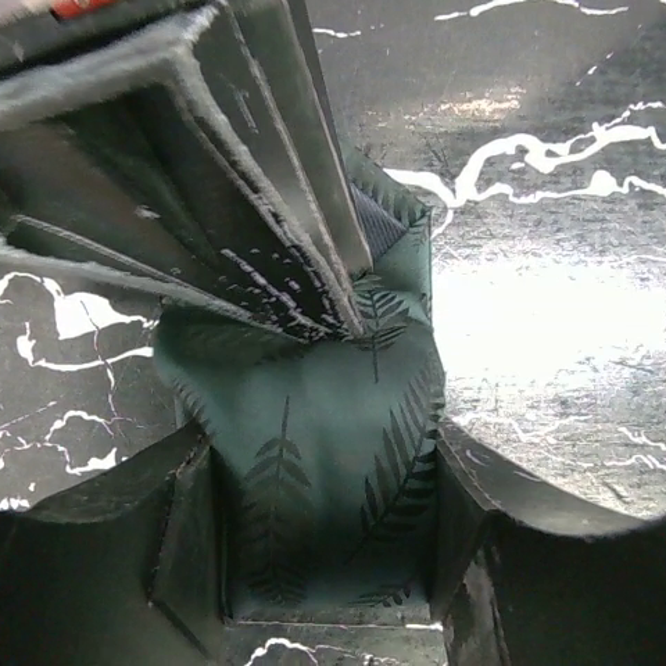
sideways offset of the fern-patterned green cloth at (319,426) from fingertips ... 2 mm left
